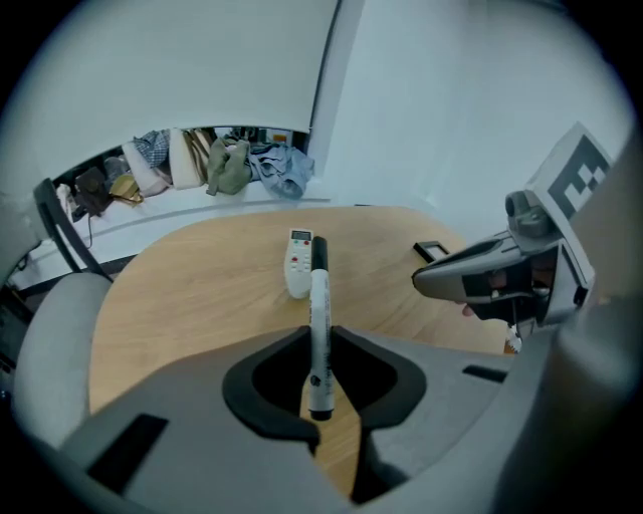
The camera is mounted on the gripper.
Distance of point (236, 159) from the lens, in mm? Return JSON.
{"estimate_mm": 477}
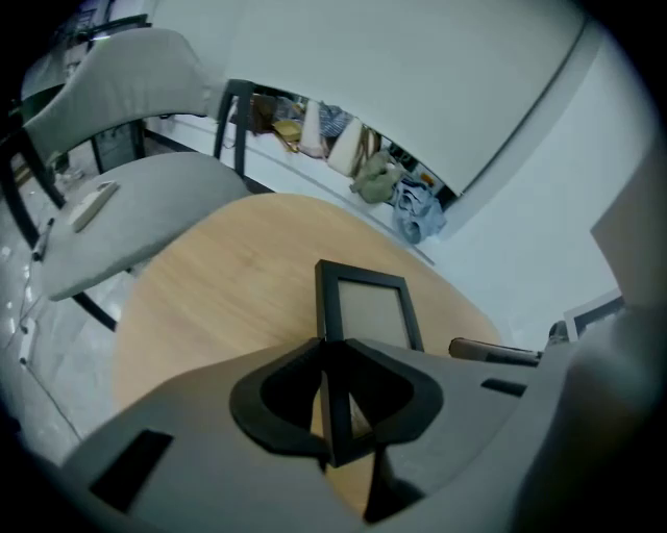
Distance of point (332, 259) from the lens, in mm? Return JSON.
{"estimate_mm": 247}
